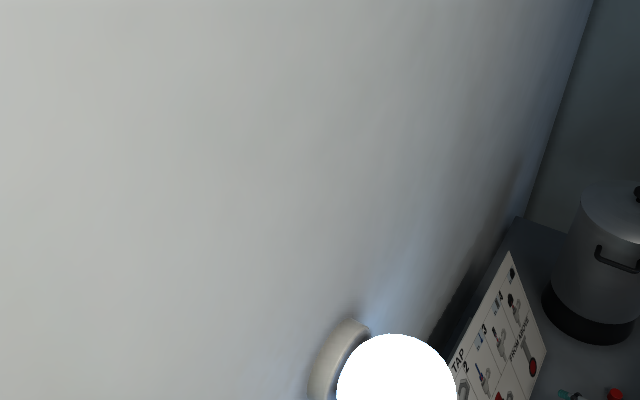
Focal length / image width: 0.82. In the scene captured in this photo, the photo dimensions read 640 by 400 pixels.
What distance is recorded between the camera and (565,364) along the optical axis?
124.2 centimetres

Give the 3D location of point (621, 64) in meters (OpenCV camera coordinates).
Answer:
(0.914, -0.411, 1.593)

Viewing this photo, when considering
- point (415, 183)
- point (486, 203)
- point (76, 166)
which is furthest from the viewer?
point (486, 203)

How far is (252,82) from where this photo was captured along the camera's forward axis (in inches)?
11.38

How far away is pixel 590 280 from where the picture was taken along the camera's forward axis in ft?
3.899

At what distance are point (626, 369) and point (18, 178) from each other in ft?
4.559

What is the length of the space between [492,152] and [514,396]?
529 mm

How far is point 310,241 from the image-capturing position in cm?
42.9

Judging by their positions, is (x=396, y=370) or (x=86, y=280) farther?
(x=396, y=370)

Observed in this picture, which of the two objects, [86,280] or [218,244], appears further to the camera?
[218,244]

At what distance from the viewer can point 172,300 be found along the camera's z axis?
297mm

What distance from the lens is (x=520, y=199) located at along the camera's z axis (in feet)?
5.745

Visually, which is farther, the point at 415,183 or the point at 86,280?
the point at 415,183

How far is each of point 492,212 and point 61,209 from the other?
119.6 cm

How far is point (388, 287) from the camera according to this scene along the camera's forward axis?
69.1 centimetres

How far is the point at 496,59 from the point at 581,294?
72.1cm

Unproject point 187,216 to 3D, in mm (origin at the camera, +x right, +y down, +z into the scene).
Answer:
(-71, 9, 282)

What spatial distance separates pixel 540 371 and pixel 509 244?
0.424 meters

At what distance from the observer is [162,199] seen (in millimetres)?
260

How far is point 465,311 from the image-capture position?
136.3cm

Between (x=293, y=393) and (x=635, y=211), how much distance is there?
926 millimetres

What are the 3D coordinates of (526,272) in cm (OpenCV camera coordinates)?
(57.6, 20.2, 146.6)

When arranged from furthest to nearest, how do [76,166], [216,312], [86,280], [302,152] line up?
1. [302,152]
2. [216,312]
3. [86,280]
4. [76,166]
